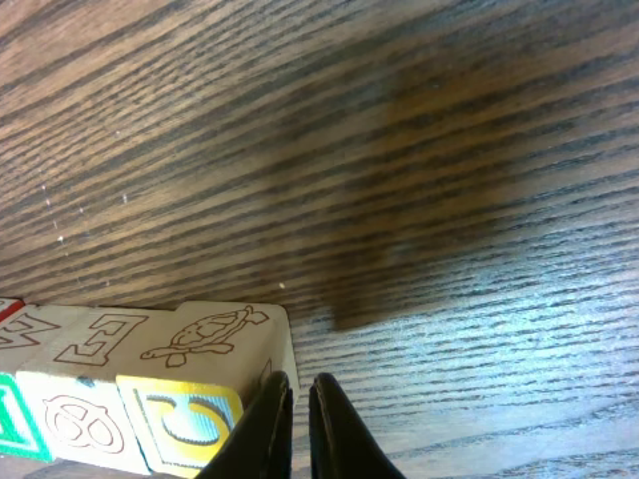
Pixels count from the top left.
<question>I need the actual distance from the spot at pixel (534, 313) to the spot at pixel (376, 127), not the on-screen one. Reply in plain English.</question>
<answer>~5.2cm</answer>
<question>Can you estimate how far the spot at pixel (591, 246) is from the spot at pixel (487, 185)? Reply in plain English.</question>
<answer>Straight line: 2.3cm.</answer>
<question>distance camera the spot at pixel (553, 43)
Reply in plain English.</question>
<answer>7.4cm, roughly.</answer>
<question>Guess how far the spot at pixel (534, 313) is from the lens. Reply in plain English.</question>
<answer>Around 9.5cm.</answer>
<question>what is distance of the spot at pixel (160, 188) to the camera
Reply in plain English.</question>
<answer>About 10.4cm.</answer>
